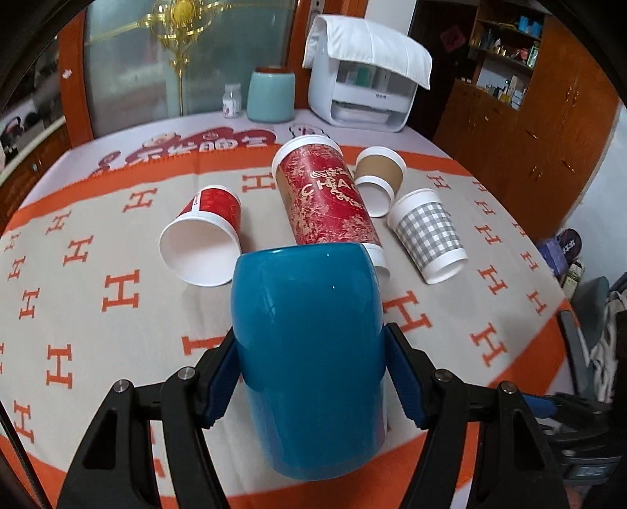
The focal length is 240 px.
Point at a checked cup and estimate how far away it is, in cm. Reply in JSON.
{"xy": [429, 235], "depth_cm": 20.6}
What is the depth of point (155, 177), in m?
0.283
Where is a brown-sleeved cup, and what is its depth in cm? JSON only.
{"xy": [378, 180], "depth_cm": 24.7}
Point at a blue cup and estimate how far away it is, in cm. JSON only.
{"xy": [310, 352], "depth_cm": 7.3}
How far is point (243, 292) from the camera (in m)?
0.079
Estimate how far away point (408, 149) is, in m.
0.479
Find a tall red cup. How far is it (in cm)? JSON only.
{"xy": [329, 200], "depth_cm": 18.2}
